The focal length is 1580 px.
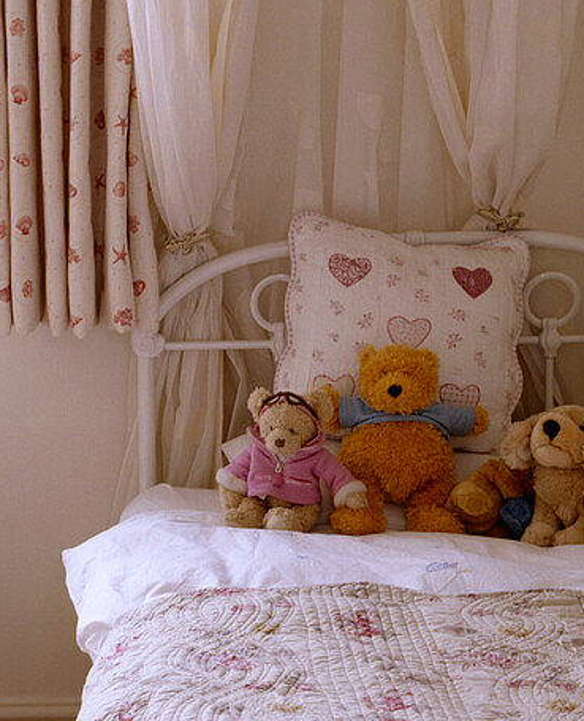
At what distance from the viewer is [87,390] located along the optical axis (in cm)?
268

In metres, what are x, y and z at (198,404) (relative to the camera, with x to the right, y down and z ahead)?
(-0.16, 0.07, 2.66)

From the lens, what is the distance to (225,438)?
8.83ft

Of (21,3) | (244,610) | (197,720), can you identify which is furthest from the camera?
(21,3)

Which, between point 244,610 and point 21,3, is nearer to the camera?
point 244,610

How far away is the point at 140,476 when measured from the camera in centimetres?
264

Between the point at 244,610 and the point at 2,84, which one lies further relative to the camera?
the point at 2,84

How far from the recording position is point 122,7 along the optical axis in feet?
8.08

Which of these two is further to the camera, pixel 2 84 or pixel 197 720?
pixel 2 84

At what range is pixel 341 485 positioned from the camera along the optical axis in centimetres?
240

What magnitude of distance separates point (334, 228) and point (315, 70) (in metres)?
0.27

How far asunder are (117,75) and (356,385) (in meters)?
0.62

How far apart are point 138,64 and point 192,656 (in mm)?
1003

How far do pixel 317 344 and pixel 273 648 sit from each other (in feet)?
2.40

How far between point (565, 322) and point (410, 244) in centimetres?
31

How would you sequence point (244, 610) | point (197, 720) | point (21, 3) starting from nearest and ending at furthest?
point (197, 720) → point (244, 610) → point (21, 3)

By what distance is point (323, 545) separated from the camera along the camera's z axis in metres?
2.29

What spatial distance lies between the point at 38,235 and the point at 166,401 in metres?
0.36

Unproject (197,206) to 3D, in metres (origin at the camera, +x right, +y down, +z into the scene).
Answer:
(-0.15, -0.25, 2.55)

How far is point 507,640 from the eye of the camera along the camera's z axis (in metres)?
1.93

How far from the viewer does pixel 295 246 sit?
2.56 meters

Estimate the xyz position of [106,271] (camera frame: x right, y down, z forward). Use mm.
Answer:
(-300, -143, 2544)

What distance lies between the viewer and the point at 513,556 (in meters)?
2.27
